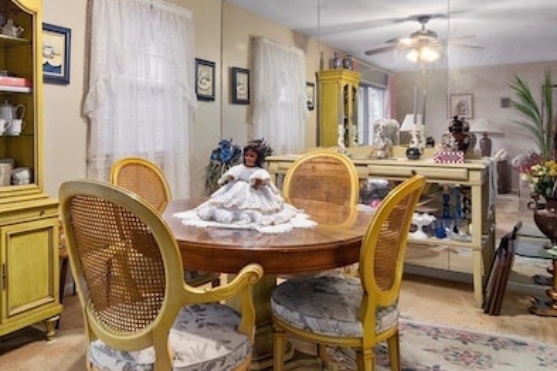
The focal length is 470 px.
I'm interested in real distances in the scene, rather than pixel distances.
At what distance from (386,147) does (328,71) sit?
91cm

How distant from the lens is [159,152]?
12.3 feet

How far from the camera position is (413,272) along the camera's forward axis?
399 centimetres

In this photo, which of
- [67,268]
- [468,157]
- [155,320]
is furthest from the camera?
[468,157]

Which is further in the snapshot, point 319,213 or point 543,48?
point 543,48

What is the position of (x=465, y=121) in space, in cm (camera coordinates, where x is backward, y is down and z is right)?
(-363, -49, 135)

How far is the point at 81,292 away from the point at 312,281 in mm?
1008

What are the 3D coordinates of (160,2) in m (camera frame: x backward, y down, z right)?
(-3.69, -1.51, -0.97)

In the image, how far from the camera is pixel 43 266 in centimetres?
245

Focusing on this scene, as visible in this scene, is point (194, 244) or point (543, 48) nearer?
point (194, 244)

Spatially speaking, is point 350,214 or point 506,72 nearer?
point 350,214

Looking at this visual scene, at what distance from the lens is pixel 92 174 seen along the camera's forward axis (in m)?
3.27

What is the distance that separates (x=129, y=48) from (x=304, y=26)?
170 centimetres

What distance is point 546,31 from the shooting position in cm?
347

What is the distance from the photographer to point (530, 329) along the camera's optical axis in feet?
9.72

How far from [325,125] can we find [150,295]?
3.22 metres

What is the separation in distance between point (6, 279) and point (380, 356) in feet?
6.24

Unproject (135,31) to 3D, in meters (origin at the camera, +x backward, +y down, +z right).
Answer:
(-3.46, -1.19, -1.11)

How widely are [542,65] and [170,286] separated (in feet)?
10.4

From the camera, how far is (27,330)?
259 cm

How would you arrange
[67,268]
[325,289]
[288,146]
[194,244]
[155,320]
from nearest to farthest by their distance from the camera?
[155,320] < [194,244] < [325,289] < [67,268] < [288,146]

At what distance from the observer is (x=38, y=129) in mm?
2495

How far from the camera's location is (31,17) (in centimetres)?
239
